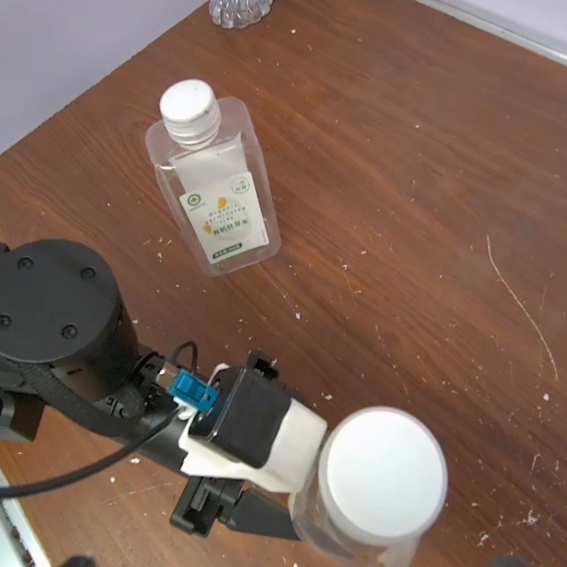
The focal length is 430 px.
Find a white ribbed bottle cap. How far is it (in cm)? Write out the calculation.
Pixel: (186, 104)
Edge pixels: (163, 121), (217, 104)
Apparent size = sqrt((217 - 163)^2 + (121 - 104)^2) = 57 px
Physical size: about 3.9 cm
Depth = focal length * physical size / apparent size = 430 * 3.9 / 57 = 29.4 cm
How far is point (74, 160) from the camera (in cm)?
53.0
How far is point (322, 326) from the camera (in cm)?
39.8
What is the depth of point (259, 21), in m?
0.606
